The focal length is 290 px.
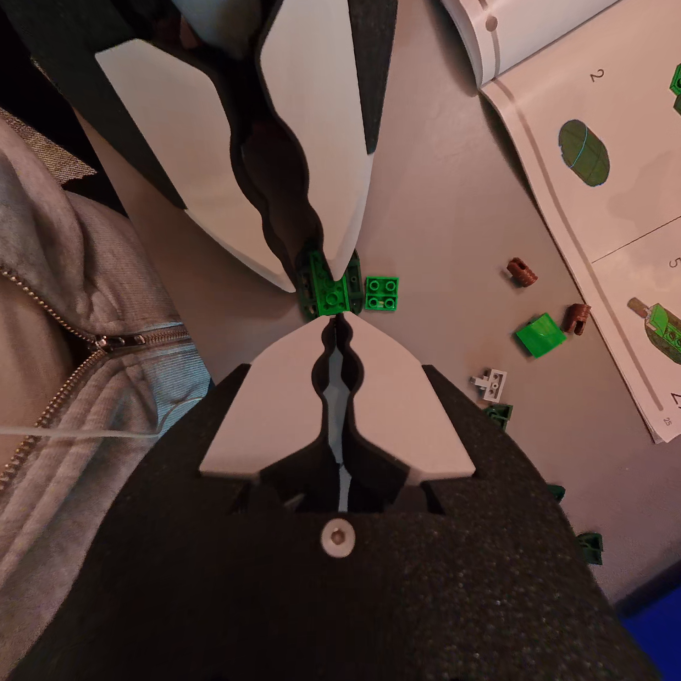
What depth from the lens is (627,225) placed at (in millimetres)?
136

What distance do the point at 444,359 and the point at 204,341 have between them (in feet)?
0.429

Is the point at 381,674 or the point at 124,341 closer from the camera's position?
the point at 381,674

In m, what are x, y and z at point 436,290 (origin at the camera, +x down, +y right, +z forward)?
(-0.026, 0.050, 0.147)

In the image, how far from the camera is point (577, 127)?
132 millimetres

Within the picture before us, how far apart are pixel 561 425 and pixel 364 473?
5.22 inches

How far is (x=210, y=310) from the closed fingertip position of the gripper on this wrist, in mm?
72

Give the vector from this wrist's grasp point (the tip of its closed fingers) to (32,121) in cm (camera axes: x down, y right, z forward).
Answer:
(-21.4, -31.5, 15.0)

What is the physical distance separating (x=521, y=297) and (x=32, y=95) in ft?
1.491

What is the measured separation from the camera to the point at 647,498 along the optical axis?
0.147 m

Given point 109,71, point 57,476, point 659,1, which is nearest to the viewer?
point 109,71

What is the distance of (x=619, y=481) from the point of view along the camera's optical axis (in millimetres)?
148

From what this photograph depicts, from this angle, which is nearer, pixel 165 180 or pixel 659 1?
pixel 165 180

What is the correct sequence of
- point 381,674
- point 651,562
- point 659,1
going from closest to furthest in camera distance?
1. point 381,674
2. point 659,1
3. point 651,562

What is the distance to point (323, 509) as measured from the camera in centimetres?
15.9

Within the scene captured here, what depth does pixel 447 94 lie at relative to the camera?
0.138 meters

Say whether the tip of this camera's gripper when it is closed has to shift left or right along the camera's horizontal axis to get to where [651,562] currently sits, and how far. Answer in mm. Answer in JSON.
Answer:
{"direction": "right", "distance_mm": 164}

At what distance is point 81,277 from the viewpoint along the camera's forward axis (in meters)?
0.148

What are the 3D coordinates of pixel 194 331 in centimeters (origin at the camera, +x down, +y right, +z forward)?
(-0.5, -8.1, 15.9)

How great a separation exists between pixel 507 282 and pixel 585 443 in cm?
9.3

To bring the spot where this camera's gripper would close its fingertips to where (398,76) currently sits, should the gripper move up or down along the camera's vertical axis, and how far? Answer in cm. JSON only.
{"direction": "up", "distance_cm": 11.8}

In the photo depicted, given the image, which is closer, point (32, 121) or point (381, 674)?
point (381, 674)

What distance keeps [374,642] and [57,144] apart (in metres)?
0.513

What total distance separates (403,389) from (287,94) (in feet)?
0.305

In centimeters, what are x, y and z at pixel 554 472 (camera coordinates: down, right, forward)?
(6.9, 11.3, 15.0)

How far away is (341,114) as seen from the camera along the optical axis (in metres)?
0.088

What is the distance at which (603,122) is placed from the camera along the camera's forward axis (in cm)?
13.1
